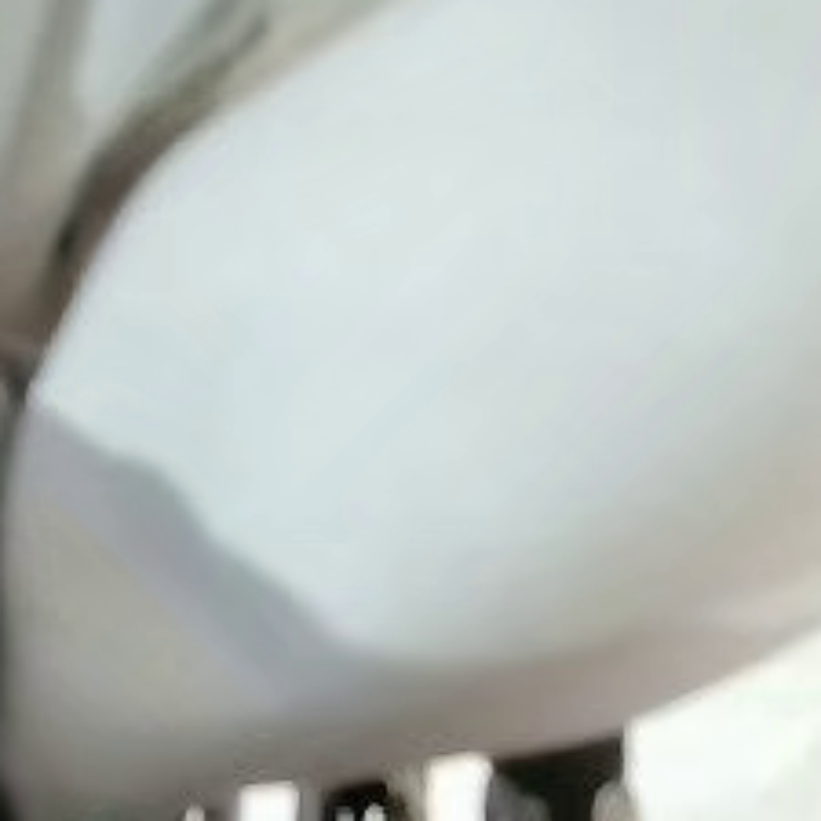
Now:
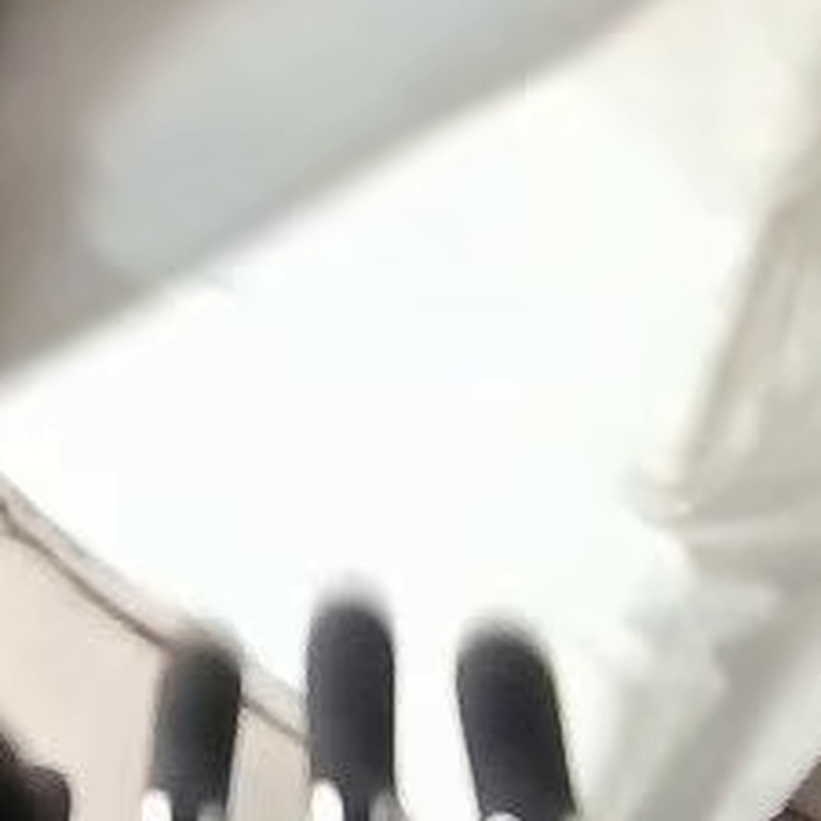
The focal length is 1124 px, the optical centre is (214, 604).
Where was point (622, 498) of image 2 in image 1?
out of view
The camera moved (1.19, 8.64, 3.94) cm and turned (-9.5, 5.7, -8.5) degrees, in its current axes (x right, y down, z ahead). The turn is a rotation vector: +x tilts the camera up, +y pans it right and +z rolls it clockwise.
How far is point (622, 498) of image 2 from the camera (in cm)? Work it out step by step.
In image 1: out of view, so can't triangulate
Depth ≈ 37.3 cm
